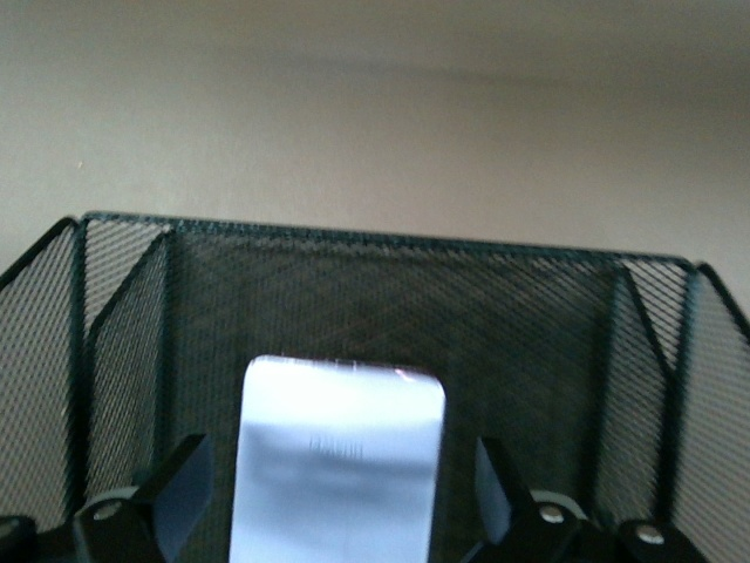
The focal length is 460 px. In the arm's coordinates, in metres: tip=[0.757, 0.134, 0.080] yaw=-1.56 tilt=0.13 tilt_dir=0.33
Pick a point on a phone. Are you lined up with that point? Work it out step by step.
Phone: pixel (340, 442)
Where the gripper would land: (348, 448)
Error right in the picture: about -0.002 m
Error up in the picture: about 0.003 m
Picture right, in the arm's axes = (cos(yaw), sin(yaw)) = (cos(-1.56), sin(-1.56)) = (0.011, -1.000)
Picture up, in the arm's axes = (-sin(yaw), cos(yaw)) = (1.000, 0.011)
Move = error right * picture right + error up * picture up = -0.002 * (0.011, -1.000) + 0.003 * (1.000, 0.011) = (0.003, 0.002) m
Target = tip + move = (0.757, 0.134) + (0.003, 0.002) = (0.760, 0.136) m
Length of the move = sqrt(0.003^2 + 0.002^2) = 0.004 m
Lined up (within 0.02 m)? 0.004 < 0.02, so yes
